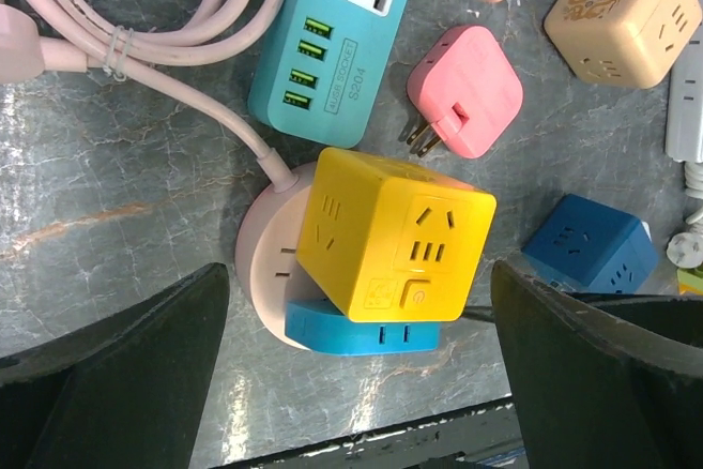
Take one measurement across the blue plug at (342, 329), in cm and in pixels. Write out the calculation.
True size: about 6.8 cm
Endpoints: (285, 317), (432, 350)
Size in pixels = sqrt((432 - 285)^2 + (350 - 317)^2) = 151 px
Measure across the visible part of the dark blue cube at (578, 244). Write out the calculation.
True size: about 8.3 cm
Endpoints: (537, 230), (652, 270)
Size in pixels = sqrt((652 - 537)^2 + (270 - 230)^2) = 122 px
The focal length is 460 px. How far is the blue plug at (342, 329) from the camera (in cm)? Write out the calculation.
Distance from the camera = focal length * true size / size in pixels = 460 * 6.8 / 151 = 20.7 cm
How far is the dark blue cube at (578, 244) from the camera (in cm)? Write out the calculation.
Distance from the camera = focal length * true size / size in pixels = 460 * 8.3 / 122 = 31.3 cm
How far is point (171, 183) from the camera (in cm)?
21.5
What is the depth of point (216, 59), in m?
0.18
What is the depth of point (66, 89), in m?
0.18
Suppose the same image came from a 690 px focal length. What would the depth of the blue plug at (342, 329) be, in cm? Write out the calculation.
Distance from the camera = focal length * true size / size in pixels = 690 * 6.8 / 151 = 31.1 cm
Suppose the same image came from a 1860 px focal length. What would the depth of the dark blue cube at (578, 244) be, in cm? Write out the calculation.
Distance from the camera = focal length * true size / size in pixels = 1860 * 8.3 / 122 = 126.5 cm
